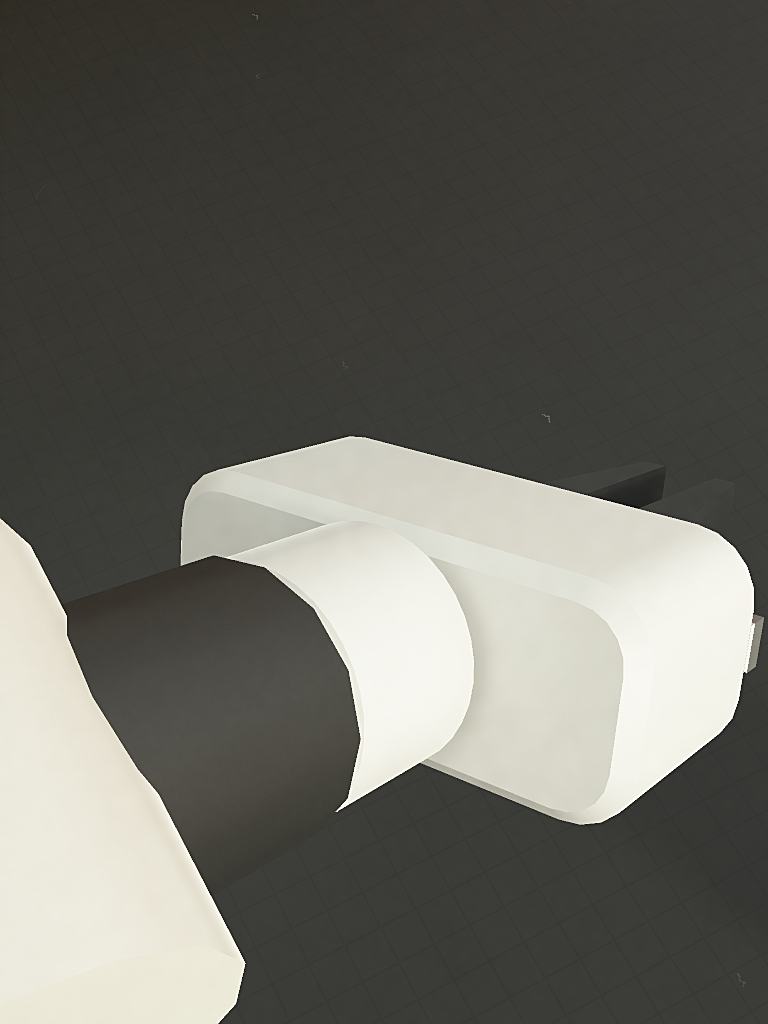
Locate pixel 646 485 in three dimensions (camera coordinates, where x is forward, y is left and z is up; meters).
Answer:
(0.389, -0.072, 0.007)

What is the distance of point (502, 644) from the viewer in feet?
0.861

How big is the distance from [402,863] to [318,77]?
0.378 meters

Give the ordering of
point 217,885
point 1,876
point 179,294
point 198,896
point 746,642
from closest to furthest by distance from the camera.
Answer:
point 1,876, point 198,896, point 217,885, point 746,642, point 179,294

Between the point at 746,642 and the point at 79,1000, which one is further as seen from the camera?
the point at 746,642

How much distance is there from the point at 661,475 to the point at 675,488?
0.141 meters

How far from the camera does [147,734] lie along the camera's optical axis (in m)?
0.199

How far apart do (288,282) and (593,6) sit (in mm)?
224

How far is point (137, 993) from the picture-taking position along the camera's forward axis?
17.2 cm

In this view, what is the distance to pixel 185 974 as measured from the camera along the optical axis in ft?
0.576

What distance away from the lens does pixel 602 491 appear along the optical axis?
0.367m

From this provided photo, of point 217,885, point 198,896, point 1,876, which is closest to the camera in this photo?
point 1,876

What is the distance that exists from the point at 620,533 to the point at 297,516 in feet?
0.213

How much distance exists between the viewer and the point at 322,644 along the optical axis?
0.760 ft

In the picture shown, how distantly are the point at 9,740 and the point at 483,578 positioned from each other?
0.363ft

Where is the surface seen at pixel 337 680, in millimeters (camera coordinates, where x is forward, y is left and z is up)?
(230, 8, -27)

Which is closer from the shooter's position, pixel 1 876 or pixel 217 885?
pixel 1 876

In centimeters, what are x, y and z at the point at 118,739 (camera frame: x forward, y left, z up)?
(19.5, 3.7, -3.1)

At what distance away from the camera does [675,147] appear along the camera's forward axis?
24.81 inches

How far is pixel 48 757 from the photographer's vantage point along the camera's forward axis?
17.6 centimetres

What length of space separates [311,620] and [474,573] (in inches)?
1.67

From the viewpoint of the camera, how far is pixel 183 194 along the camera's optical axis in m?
0.622
